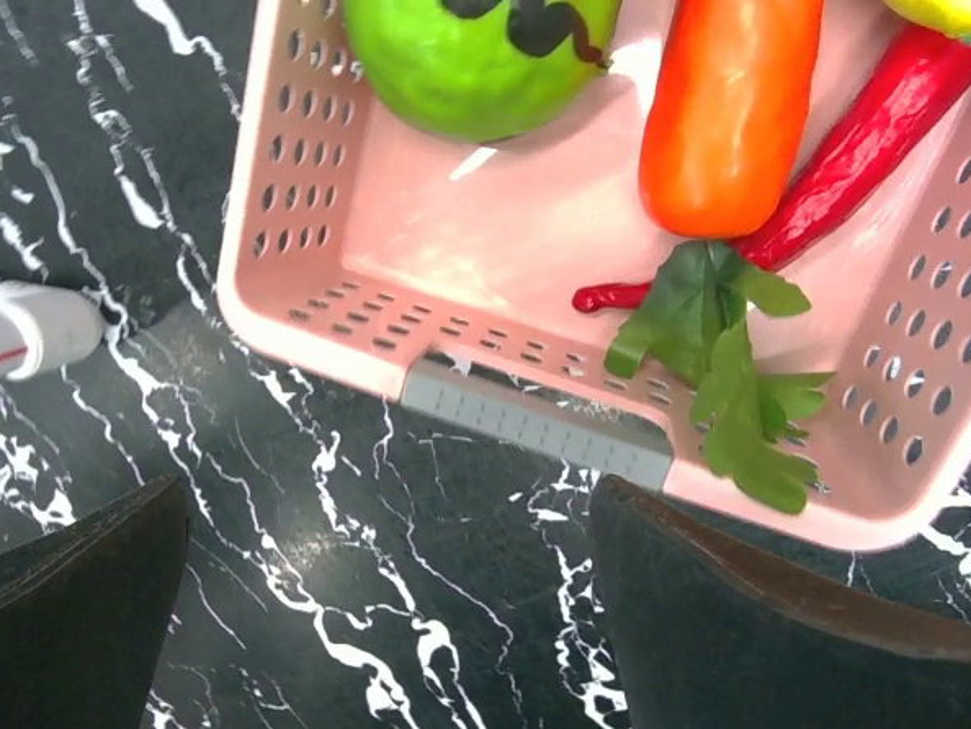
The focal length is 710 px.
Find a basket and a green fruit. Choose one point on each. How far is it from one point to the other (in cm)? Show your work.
Basket: at (416, 244), depth ≈ 27.9 cm
Green fruit: at (478, 66), depth ≈ 18.7 cm
Gap in the image plane ≈ 3.0 cm
Depth gap = 27.9 - 18.7 = 9.2 cm
Straight-line distance = √(gap in the image plane² + depth gap²) = √(3.0² + 9.2²) = 9.7 cm
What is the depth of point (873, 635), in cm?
6.7
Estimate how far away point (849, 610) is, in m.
0.078
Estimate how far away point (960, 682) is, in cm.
5.1
